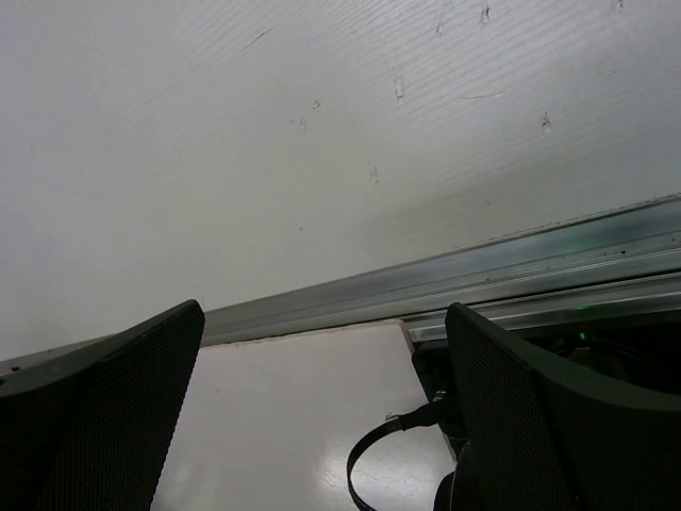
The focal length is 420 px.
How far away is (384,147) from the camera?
0.229 m

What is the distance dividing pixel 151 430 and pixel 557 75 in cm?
20.3

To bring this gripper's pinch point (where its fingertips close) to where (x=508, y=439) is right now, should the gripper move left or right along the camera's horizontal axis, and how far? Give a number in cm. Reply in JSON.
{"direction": "right", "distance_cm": 4.5}

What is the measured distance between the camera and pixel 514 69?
7.29 inches

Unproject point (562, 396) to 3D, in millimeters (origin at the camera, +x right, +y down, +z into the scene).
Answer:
(39, 24, 72)

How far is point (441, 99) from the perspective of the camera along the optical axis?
0.673 ft

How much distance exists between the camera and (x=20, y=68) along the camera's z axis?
0.355 meters

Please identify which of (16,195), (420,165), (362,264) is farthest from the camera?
(16,195)

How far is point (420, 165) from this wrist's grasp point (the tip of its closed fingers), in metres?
0.112

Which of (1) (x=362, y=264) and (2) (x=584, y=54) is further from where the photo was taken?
(1) (x=362, y=264)

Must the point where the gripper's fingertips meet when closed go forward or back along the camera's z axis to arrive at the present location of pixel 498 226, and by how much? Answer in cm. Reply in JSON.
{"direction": "forward", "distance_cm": 6.8}

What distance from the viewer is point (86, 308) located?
1.558ft

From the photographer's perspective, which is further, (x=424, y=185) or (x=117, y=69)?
(x=117, y=69)

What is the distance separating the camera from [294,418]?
35.9 cm

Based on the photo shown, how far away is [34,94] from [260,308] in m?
0.276

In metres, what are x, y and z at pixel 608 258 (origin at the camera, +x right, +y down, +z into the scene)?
(0.139, -0.002, 0.214)

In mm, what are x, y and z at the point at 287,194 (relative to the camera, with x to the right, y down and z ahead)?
(-35, -44, 273)

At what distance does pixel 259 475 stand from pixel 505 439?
1.299ft

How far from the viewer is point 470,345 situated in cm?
12.2

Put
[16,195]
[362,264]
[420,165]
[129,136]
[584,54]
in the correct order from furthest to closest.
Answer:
[16,195] → [129,136] → [362,264] → [420,165] → [584,54]

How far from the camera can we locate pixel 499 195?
21.0cm

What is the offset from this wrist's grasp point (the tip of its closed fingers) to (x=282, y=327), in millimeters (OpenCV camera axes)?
(-40, 35, 179)

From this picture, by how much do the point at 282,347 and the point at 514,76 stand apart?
0.795ft

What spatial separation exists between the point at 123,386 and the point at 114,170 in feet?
1.018

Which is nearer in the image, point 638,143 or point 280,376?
point 638,143

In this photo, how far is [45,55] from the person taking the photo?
333mm

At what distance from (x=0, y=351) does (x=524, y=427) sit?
33.72 inches
